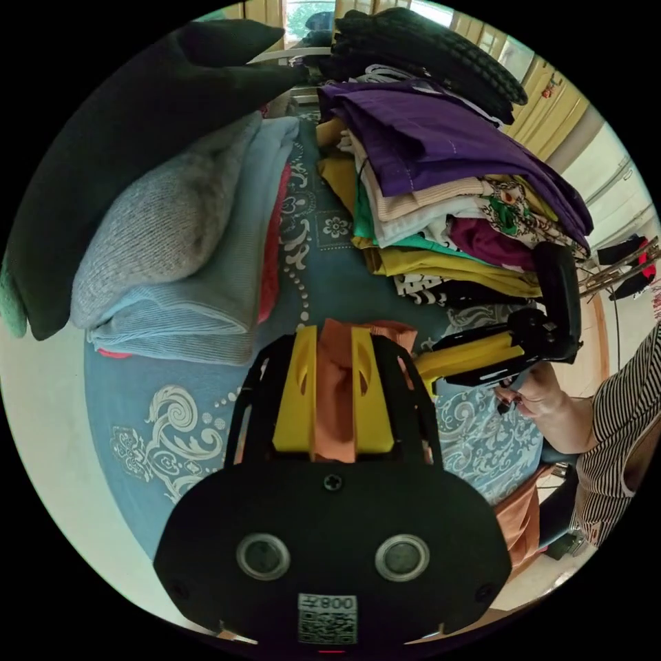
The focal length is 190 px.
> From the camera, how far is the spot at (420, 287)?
32.6 cm
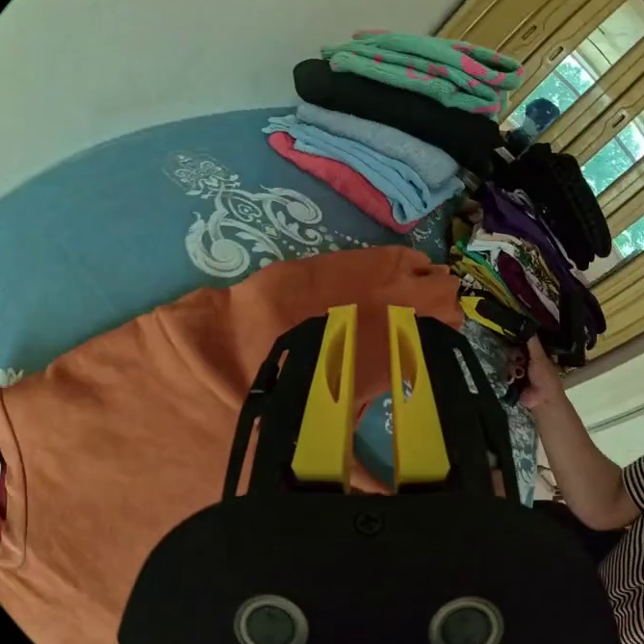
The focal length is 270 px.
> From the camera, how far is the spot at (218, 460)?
31.7 cm
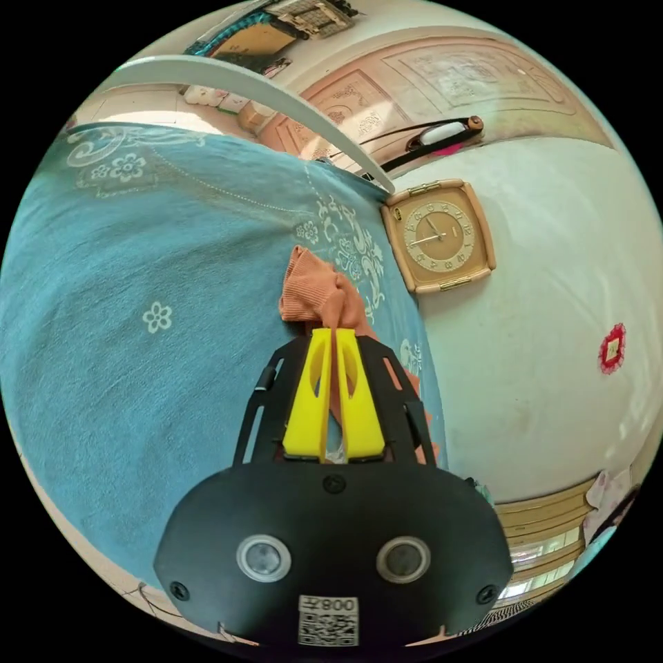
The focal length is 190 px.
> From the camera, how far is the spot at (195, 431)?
16.0 cm
